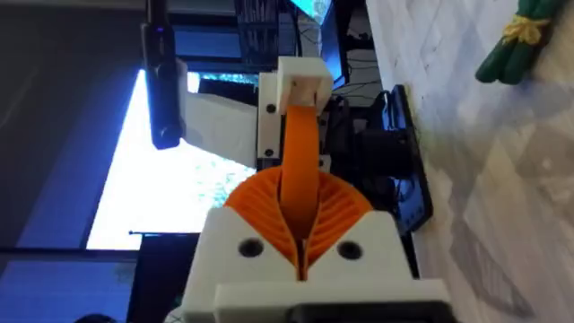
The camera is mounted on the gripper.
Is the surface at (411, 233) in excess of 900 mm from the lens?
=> No
